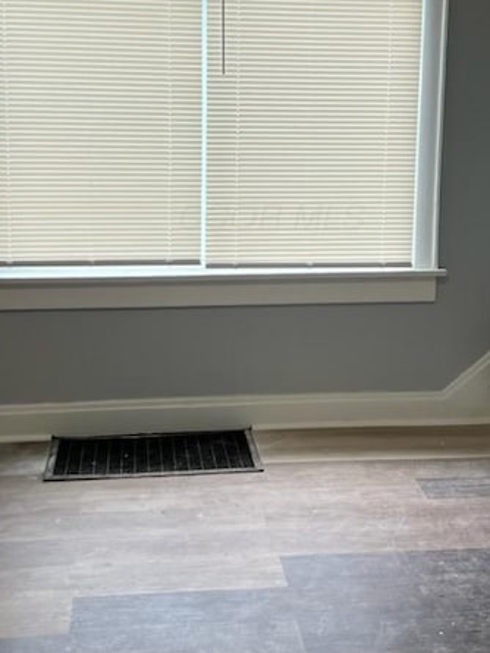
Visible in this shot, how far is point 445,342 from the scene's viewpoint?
11.7 feet

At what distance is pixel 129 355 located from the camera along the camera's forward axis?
340cm

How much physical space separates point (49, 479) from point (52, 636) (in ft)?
2.91

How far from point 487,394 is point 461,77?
1300 mm

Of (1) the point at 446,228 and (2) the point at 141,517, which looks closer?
(2) the point at 141,517

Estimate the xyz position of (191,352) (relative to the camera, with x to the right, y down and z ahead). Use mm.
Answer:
(-207, 97, 3437)

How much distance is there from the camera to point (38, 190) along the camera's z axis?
3231 mm

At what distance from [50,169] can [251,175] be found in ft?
2.48

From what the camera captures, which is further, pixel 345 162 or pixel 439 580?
pixel 345 162

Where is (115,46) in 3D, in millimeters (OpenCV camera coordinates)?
(-480, -1030, 3118)

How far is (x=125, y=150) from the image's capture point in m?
3.23

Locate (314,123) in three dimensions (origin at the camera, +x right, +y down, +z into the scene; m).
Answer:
(0.27, -0.78, 3.29)

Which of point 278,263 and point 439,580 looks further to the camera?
point 278,263

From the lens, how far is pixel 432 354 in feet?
11.7

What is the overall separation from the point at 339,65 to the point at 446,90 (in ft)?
1.42

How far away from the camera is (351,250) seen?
344 cm

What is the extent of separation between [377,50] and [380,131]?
1.03 feet

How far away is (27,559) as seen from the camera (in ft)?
8.63

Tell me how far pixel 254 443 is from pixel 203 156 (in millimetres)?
1114

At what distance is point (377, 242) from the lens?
3.45 m

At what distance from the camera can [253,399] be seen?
11.5ft
